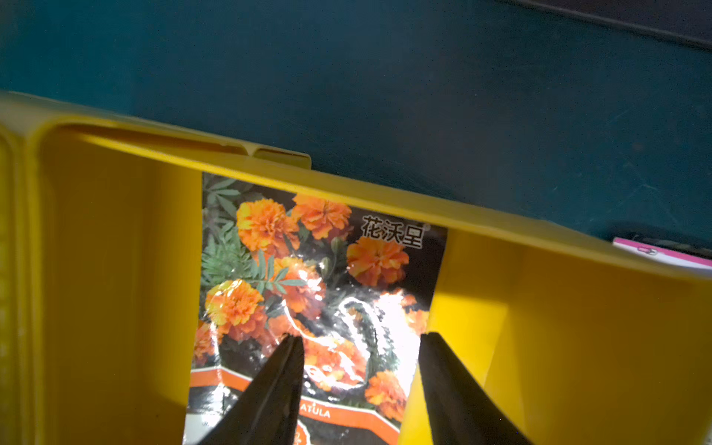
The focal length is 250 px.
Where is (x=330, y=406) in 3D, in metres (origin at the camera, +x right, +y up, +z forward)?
(-0.014, -0.102, 0.140)

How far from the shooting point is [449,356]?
79mm

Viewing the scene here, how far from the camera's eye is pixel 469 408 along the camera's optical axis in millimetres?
59

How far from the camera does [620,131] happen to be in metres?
0.151

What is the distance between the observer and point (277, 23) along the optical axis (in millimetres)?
195

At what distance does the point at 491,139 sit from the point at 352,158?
0.097 metres

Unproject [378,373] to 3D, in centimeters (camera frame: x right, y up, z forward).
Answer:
(1.3, -8.2, 13.6)

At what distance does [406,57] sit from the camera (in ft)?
0.575

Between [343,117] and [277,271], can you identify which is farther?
[343,117]

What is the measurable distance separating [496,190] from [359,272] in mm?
111

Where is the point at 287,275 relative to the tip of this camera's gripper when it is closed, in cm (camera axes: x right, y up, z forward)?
(-4.2, 2.0, 4.0)

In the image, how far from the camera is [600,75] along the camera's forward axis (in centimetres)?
15.0

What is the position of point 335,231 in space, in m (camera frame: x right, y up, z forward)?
(-0.010, -0.009, 0.129)

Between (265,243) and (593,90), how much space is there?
0.212 metres

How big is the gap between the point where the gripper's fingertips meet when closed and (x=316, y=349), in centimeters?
5.5

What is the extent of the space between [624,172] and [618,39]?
7.3cm

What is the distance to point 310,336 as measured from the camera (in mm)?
137

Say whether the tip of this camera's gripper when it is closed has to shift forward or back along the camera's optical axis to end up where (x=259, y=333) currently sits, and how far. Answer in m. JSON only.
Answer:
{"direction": "forward", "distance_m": 0.044}

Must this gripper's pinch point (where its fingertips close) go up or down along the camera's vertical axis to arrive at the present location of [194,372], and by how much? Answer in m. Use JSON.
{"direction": "down", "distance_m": 0.036}

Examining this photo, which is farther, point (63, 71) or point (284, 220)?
point (63, 71)

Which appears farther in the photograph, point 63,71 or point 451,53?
point 63,71

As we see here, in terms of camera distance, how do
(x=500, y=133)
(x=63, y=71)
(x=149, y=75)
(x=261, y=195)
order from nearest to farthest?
1. (x=261, y=195)
2. (x=500, y=133)
3. (x=149, y=75)
4. (x=63, y=71)

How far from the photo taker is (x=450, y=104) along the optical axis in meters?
0.172

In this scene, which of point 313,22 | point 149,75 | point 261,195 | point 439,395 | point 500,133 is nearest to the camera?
point 439,395

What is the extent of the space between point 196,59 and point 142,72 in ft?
0.202

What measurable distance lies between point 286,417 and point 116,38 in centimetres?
33.8

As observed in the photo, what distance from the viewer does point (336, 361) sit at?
0.138 metres
